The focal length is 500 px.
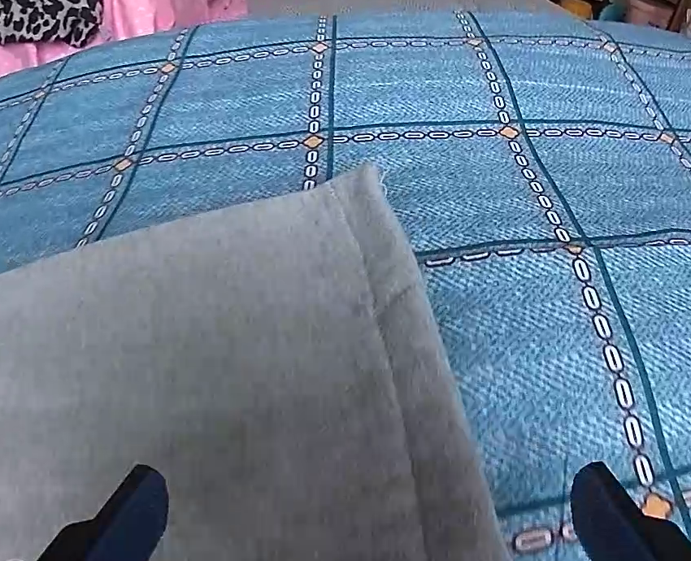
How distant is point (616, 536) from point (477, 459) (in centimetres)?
6.2

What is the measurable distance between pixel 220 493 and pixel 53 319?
0.396 ft

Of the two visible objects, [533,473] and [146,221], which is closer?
[533,473]

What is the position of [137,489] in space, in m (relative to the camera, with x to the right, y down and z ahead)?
(-0.044, 0.042, 0.091)

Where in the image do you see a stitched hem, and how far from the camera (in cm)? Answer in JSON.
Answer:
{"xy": [429, 448], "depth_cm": 14.4}

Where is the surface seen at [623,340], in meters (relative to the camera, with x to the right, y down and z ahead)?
(0.111, 0.022, 0.178)

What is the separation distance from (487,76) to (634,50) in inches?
7.12

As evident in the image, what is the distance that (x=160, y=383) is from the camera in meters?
0.18

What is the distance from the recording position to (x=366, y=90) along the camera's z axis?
13.03 inches

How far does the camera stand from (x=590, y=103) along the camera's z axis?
31.6cm

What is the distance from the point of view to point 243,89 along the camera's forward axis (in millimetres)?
346

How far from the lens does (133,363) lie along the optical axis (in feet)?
0.60

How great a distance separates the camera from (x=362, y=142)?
0.957ft

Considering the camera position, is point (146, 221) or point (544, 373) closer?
point (544, 373)

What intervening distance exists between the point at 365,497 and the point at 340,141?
0.708 feet

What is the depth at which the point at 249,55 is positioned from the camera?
0.38 m

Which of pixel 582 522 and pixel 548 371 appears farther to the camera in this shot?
pixel 548 371

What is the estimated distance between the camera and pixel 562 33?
0.39 m
